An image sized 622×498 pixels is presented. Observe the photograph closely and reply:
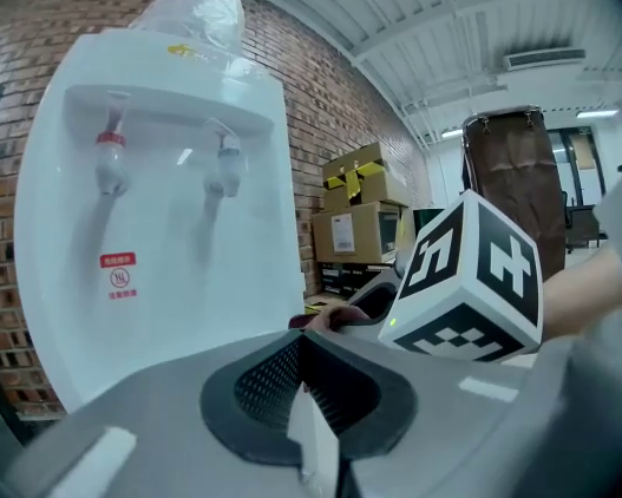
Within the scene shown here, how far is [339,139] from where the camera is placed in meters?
1.065

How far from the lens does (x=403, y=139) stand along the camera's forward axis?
7.814ft

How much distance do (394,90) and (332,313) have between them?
10.967 feet

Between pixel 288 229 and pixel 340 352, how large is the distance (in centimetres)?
16.7

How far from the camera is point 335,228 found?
74.3 centimetres

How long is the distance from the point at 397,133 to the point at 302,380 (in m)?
2.980

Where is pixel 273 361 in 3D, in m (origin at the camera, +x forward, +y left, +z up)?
(0.074, 0.017, -0.053)

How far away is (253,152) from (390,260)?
0.617 meters

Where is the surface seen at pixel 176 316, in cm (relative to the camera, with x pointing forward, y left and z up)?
(14.7, 13.5, -7.1)

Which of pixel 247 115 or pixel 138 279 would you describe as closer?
pixel 138 279

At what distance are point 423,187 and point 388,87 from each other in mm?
1955

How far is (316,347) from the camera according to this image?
89 millimetres

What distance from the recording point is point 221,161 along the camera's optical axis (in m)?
0.146

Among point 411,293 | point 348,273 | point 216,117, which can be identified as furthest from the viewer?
point 348,273

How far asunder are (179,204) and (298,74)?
3.926 ft

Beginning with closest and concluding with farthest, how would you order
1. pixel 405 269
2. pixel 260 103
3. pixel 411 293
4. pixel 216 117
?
pixel 411 293 < pixel 405 269 < pixel 216 117 < pixel 260 103

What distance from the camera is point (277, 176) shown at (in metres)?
0.210

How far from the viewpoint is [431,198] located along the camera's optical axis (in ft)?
12.020

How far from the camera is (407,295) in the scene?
0.095m

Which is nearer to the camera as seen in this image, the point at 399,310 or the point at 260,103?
the point at 399,310

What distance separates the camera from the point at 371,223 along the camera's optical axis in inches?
24.72

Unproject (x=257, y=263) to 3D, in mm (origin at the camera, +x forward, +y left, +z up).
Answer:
(216, 66, -19)

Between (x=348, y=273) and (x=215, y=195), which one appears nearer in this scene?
(x=215, y=195)
